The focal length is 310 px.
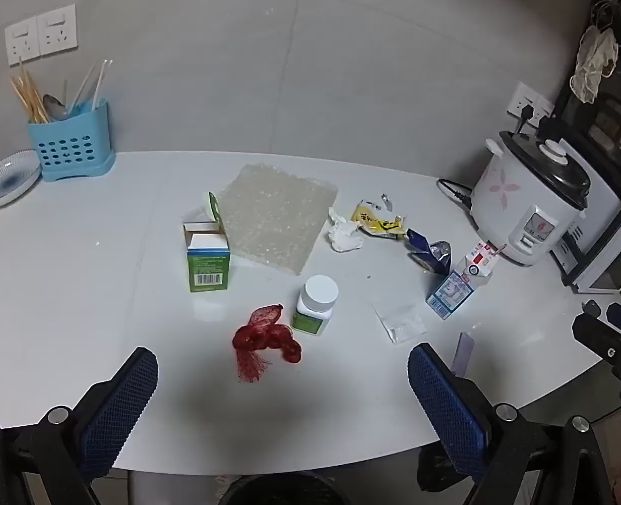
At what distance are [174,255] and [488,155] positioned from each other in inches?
29.48

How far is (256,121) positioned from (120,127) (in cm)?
27.0

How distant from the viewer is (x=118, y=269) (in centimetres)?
35.4

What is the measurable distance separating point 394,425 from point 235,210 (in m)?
0.380

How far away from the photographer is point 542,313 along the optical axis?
49.2cm

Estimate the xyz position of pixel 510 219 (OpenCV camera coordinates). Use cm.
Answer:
(39.1, -6.8, 51.1)

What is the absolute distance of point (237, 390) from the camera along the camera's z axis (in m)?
0.294

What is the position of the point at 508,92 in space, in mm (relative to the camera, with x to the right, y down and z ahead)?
(466, -371, 541)

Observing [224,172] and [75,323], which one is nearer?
[75,323]

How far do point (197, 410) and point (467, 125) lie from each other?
737 millimetres

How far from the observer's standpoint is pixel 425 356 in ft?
0.324

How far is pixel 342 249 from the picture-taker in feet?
1.507

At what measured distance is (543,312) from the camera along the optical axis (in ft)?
1.630

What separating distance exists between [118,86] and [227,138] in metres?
0.241

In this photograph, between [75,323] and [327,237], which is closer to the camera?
[75,323]

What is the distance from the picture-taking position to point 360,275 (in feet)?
1.453

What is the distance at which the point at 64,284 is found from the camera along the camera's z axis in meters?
0.315

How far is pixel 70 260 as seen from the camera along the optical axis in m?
0.341

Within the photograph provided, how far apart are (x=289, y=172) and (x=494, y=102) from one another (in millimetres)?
507

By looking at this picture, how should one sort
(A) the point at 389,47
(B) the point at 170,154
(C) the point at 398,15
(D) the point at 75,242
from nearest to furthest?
(D) the point at 75,242
(C) the point at 398,15
(A) the point at 389,47
(B) the point at 170,154

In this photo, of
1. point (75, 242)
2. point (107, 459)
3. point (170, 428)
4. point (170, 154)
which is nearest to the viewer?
point (107, 459)

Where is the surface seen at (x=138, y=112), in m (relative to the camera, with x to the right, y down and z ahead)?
(-0.314, -0.268, 0.474)

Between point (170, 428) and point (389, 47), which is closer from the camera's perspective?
point (170, 428)
